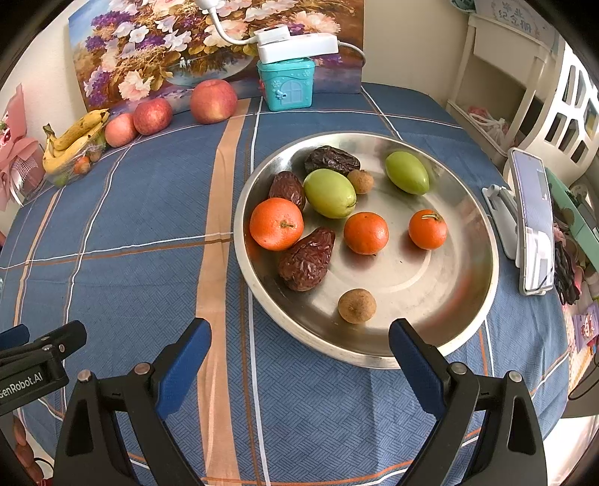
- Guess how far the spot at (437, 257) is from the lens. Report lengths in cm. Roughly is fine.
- 18 cm
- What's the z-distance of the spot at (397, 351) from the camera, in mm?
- 93 mm
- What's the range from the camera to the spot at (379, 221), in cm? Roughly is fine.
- 17 cm
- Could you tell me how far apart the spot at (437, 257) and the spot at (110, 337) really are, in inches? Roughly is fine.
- 12 in
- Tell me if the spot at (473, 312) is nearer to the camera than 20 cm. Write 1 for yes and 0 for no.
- 1
